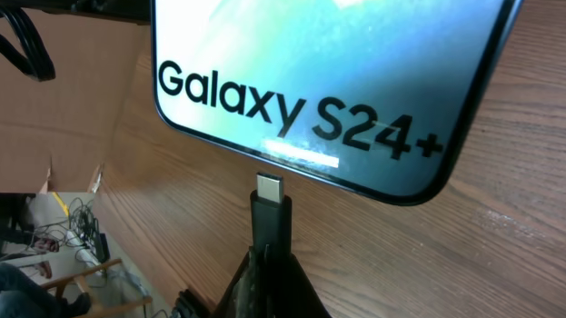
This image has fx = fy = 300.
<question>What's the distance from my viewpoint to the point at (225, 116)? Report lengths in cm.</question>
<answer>7.5</answer>
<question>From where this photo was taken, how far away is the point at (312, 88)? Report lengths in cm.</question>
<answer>6.4</answer>
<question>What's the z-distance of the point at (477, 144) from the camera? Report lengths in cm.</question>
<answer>32.1</answer>
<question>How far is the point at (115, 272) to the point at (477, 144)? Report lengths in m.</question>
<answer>2.348</answer>
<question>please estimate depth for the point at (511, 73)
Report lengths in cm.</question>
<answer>31.1</answer>
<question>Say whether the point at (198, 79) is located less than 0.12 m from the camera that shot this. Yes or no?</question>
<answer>yes</answer>
